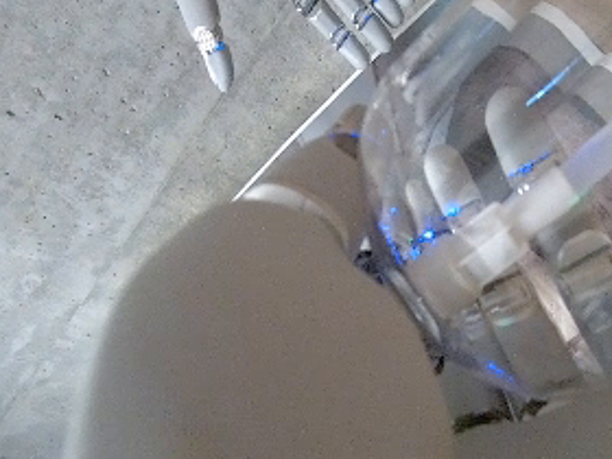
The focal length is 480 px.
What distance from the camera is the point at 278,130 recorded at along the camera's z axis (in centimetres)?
95.2

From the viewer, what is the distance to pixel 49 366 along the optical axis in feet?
3.62

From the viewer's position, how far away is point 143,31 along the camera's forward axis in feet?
2.63

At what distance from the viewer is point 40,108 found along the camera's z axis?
2.693ft

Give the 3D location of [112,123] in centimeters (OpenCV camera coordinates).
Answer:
(-29.0, -14.2, 86.2)

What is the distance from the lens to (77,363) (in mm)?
1124

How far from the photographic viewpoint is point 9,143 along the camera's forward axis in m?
0.84

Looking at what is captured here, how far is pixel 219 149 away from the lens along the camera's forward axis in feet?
3.09

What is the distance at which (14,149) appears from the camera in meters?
0.84

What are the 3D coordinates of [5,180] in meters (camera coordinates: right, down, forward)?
(-0.448, -0.058, 0.864)

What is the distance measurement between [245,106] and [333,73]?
0.537 ft

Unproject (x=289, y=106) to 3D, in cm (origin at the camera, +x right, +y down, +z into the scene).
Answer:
(-1.9, -19.6, 93.1)

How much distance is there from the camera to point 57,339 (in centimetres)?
107.5
